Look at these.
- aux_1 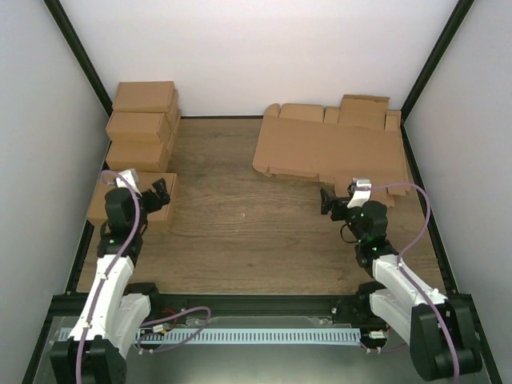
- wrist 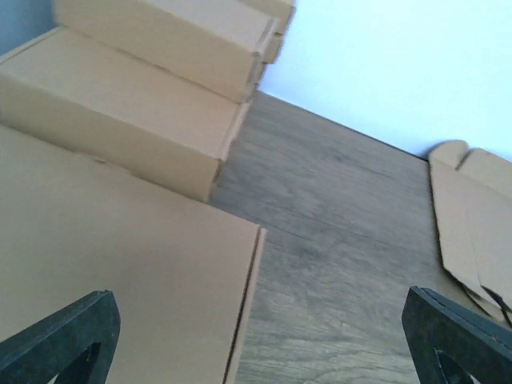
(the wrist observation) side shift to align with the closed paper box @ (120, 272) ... 9.3cm left
